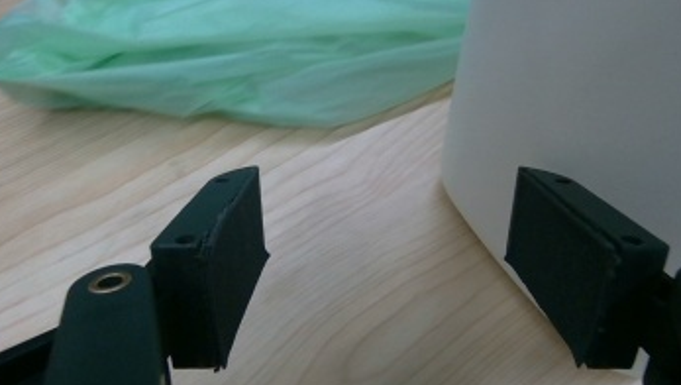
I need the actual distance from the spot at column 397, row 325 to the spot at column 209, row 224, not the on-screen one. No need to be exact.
Somewhere around 8 centimetres.
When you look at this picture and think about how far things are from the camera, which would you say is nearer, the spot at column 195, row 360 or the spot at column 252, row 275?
Going with the spot at column 195, row 360.
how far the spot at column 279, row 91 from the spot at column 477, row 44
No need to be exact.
Close to 11 centimetres.
